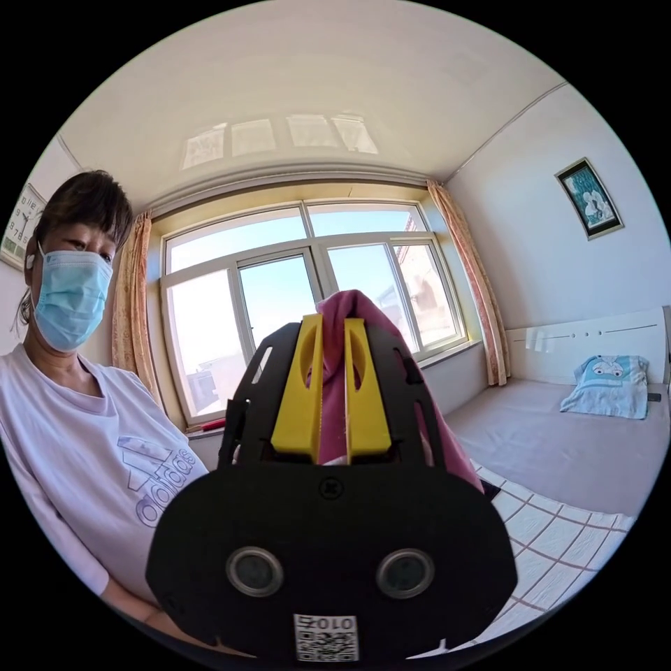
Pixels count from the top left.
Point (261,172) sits 143 cm from the camera.
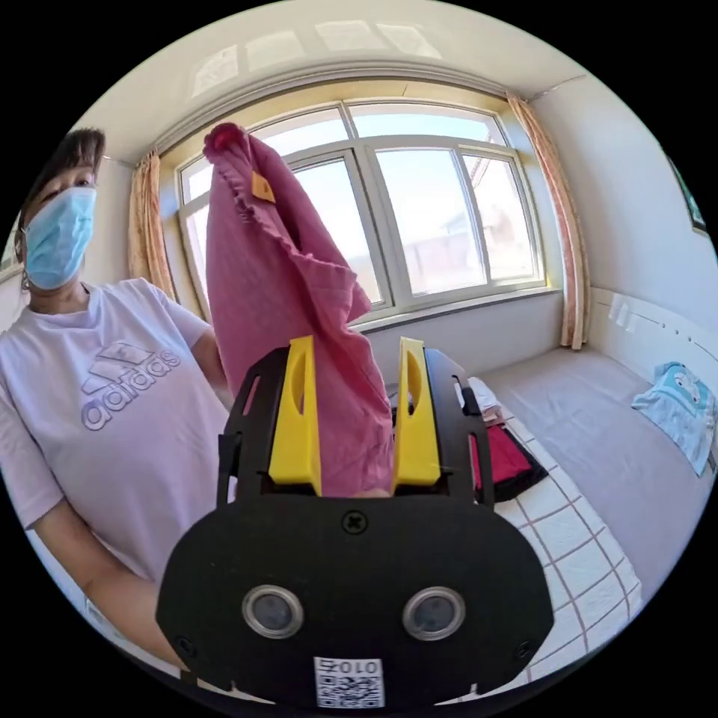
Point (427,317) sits 130 cm from the camera.
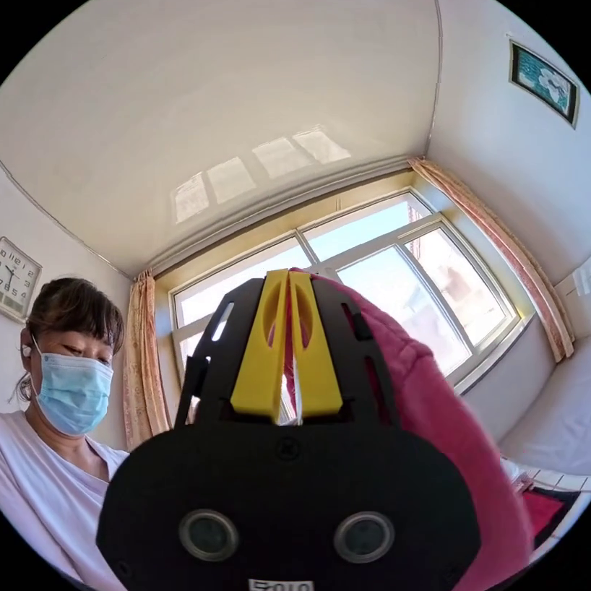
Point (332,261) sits 188 cm from the camera.
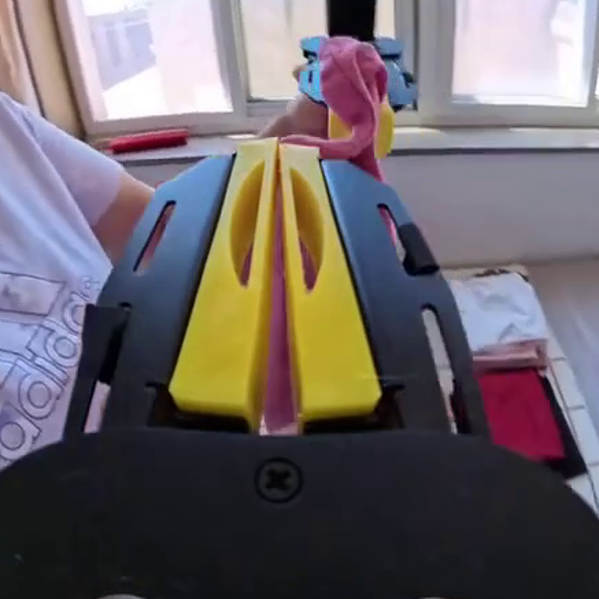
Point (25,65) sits 109 cm from the camera.
